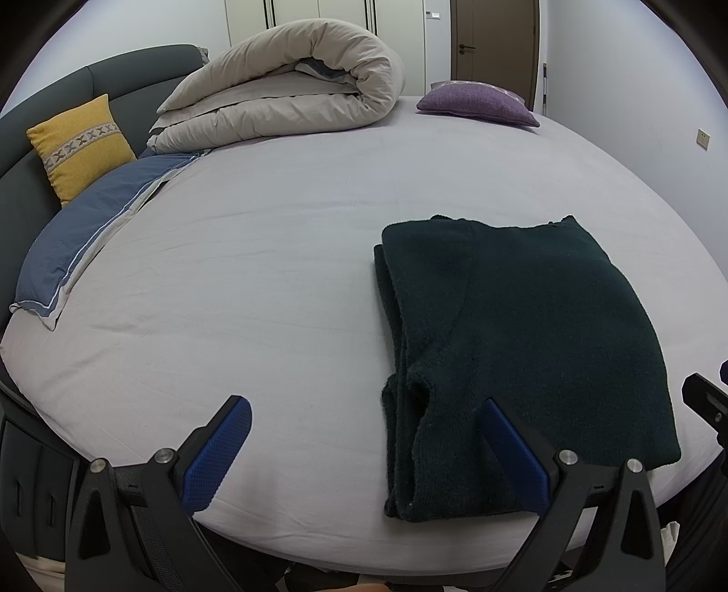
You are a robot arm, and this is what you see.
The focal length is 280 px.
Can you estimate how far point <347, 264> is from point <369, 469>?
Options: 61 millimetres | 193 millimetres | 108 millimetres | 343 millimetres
193 millimetres
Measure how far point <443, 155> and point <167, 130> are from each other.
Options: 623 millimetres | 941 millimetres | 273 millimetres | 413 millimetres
941 millimetres
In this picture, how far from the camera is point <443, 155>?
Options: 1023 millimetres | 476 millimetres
476 millimetres
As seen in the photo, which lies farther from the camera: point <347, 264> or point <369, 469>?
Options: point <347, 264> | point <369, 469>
point <347, 264>
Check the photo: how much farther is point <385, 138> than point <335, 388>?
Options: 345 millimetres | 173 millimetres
345 millimetres
